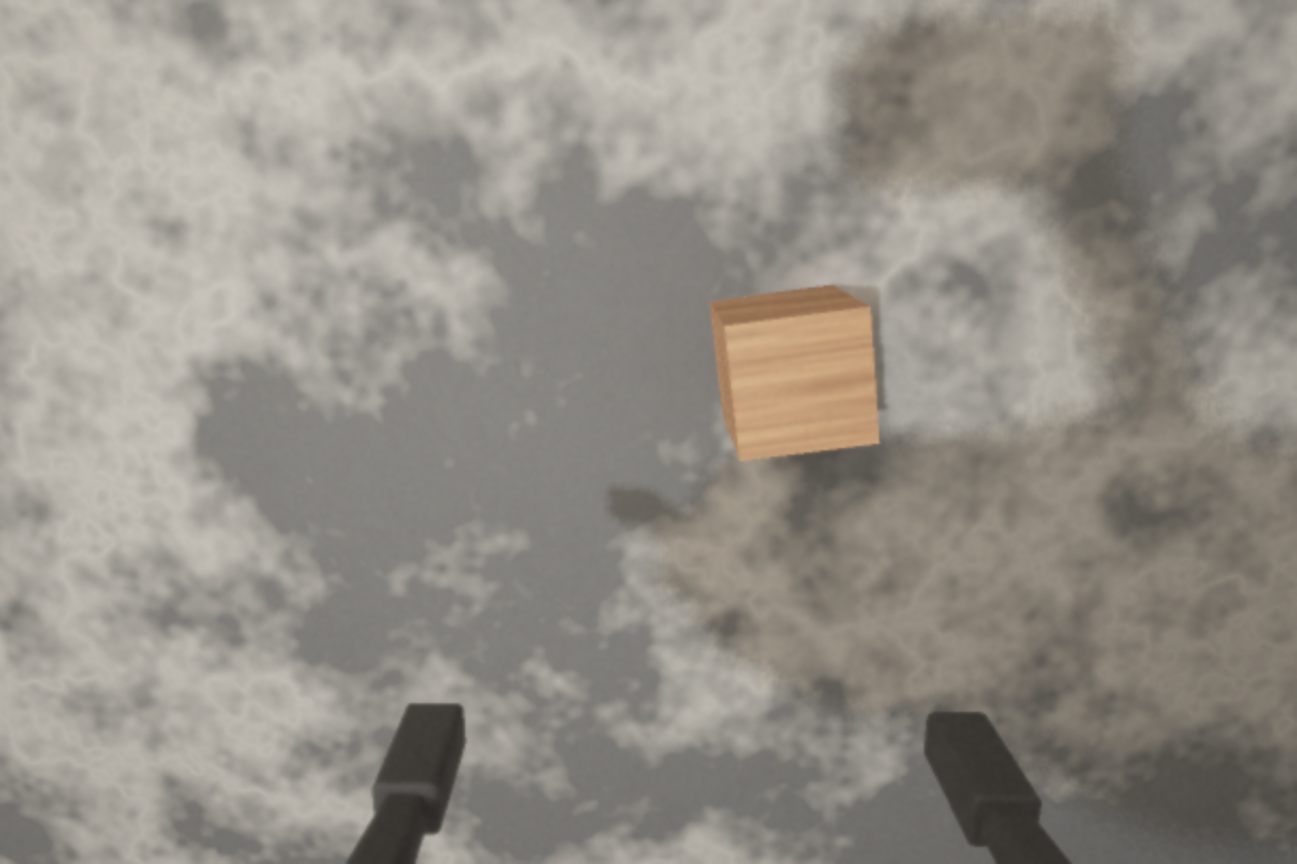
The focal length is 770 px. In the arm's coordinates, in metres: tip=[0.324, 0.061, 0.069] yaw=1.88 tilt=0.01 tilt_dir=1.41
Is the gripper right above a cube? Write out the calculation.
Cube: pixel (796, 371)
Spot straight below the gripper: (661, 462)
Gap right in the image ≈ 0.032 m
Gap up in the image ≈ 0.039 m
Image right, in the arm's axes = (cos(yaw), sin(yaw)) = (cos(1.88), sin(1.88)) = (-0.304, 0.953)
Image up, in the arm's axes = (-sin(yaw), cos(yaw)) = (-0.953, -0.304)
Move = gap right * image right + gap up * image up = 0.032 * (-0.304, 0.953) + 0.039 * (-0.953, -0.304) = (-0.047, 0.019) m
Goal = tip + move = (0.324, 0.061) + (-0.047, 0.019) = (0.277, 0.080) m
Distance to move = sqrt((-0.047)^2 + 0.019^2) = 0.051 m
Lined up (within 0.02 m)? 0.051 >= 0.02, so no
